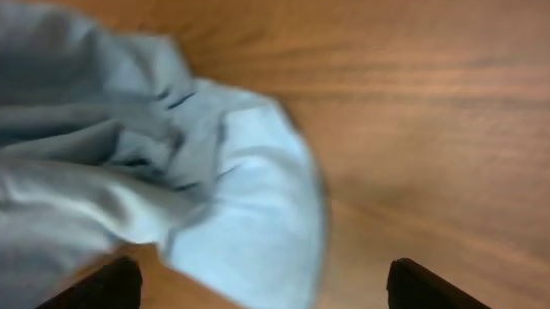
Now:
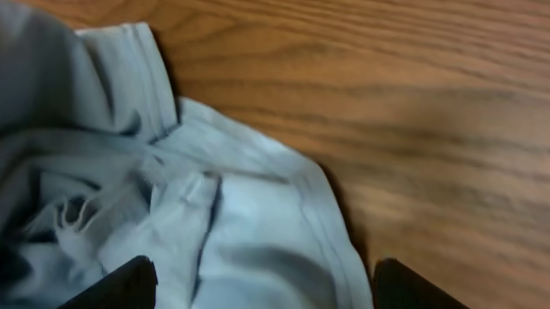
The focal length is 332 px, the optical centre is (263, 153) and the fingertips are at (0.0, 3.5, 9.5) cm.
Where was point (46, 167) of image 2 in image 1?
[122, 125]
